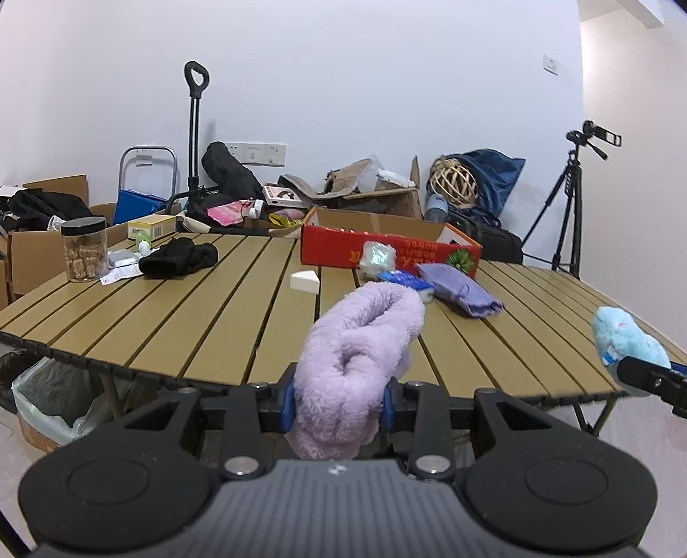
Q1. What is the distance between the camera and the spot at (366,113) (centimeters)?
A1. 120.8

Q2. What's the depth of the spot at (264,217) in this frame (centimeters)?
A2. 87.7

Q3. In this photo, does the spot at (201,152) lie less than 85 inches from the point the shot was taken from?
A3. yes

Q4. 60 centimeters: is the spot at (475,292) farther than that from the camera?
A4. no

